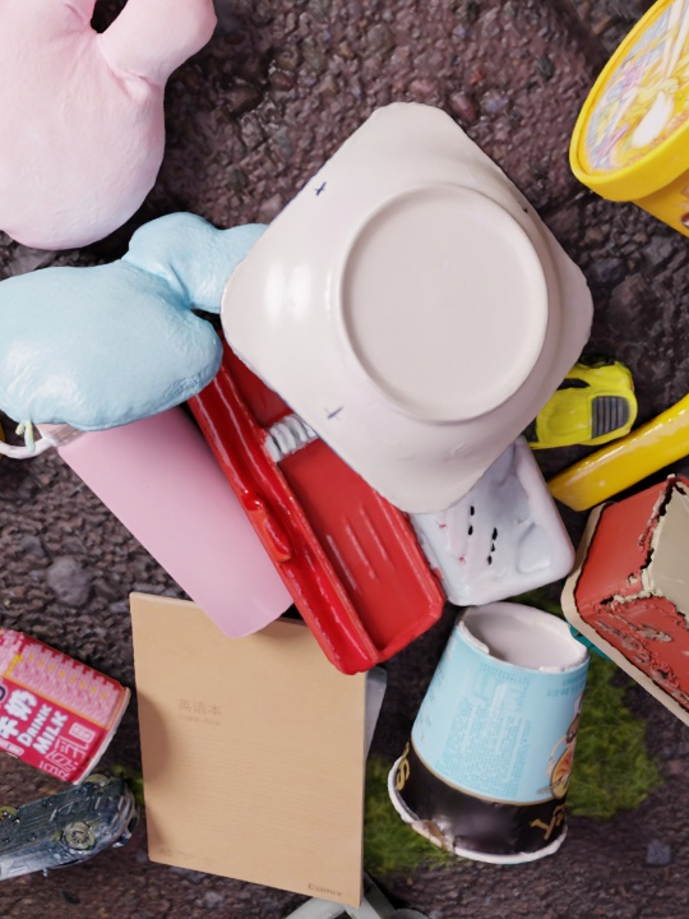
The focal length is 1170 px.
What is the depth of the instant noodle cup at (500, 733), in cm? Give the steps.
Edge pixels: (491, 602), (491, 864)
Physical size ≈ 15.3 cm
Size in pixels = 864 - 602 = 262 px
Distance from the camera = focal length · physical size / size in pixels = 1170 · 15.3 / 262 = 68.3 cm
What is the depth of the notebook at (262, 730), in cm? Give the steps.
Edge pixels: (282, 620), (282, 890)
Physical size ≈ 17.0 cm
Size in pixels = 890 - 620 = 270 px
Distance from the camera = focal length · physical size / size in pixels = 1170 · 17.0 / 270 = 73.7 cm
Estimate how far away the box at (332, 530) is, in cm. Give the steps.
Edge pixels: (225, 344), (396, 652)
Physical size ≈ 18.6 cm
Size in pixels = √((396 - 225)² + (652 - 344)²) = 352 px
Distance from the camera = focal length · physical size / size in pixels = 1170 · 18.6 / 352 = 61.8 cm
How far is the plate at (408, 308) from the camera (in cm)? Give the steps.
Edge pixels: (299, 191), (533, 420)
Physical size ≈ 15.6 cm
Size in pixels = √((533 - 299)² + (420 - 191)²) = 327 px
Distance from the camera = focal length · physical size / size in pixels = 1170 · 15.6 / 327 = 55.8 cm
